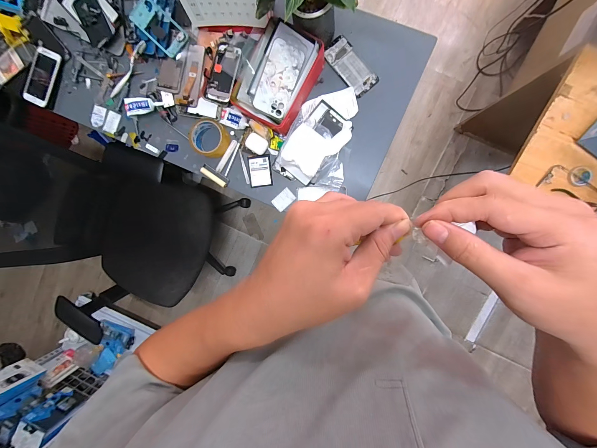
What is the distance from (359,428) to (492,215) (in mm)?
170

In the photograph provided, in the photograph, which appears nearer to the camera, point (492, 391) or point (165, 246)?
point (492, 391)

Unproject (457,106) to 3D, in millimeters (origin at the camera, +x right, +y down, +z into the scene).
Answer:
(799, -591, 1300)

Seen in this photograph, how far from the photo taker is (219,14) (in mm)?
630

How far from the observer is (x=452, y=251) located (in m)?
0.191

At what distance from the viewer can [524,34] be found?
1.185 meters

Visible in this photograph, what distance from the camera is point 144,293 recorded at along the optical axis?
3.659ft

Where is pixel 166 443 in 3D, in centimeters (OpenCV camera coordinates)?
(-8.7, 14.5, 17.2)

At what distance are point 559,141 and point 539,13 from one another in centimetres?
91.3

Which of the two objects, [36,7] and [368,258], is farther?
[36,7]

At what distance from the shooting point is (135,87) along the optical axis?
72.9 cm

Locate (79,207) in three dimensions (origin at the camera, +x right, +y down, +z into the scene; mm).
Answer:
(-936, -69, 1106)

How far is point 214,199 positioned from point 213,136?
2.489ft

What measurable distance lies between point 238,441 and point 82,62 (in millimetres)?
1002

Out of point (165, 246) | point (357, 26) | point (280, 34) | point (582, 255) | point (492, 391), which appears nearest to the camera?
point (582, 255)

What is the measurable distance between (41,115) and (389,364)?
1820 millimetres

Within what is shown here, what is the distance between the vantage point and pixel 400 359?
225mm

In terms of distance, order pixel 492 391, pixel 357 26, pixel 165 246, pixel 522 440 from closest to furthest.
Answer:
pixel 522 440 → pixel 492 391 → pixel 357 26 → pixel 165 246

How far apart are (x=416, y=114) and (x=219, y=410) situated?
148.9cm

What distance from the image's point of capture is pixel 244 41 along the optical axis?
65.3 centimetres

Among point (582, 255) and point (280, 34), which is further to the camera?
point (280, 34)

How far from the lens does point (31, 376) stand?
3.984 ft

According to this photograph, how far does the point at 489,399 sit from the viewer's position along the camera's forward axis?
21.1 cm
